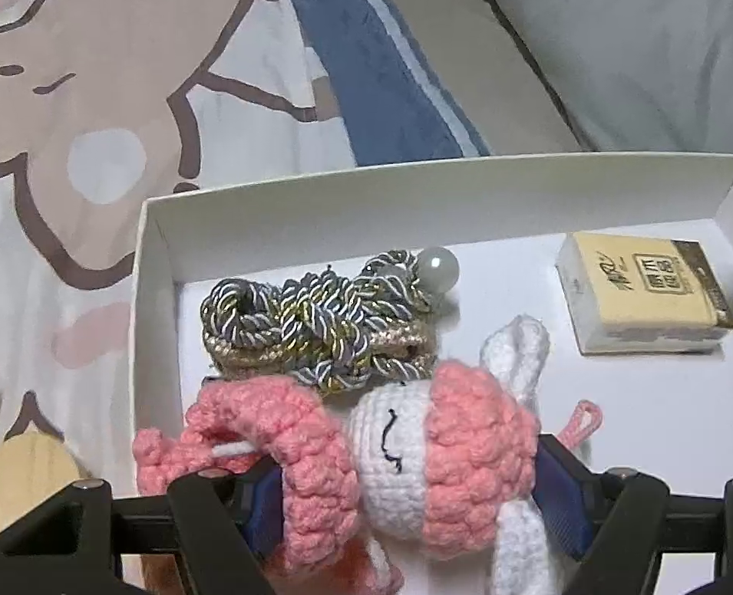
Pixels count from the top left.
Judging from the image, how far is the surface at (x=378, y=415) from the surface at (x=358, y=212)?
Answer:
118 mm.
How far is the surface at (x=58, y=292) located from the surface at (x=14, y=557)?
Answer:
192 mm.
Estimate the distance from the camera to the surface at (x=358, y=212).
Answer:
236 mm.
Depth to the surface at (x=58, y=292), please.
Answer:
232 mm.
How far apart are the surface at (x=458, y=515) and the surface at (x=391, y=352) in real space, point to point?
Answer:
83 mm.
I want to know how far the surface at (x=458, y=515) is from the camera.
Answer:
122 mm.
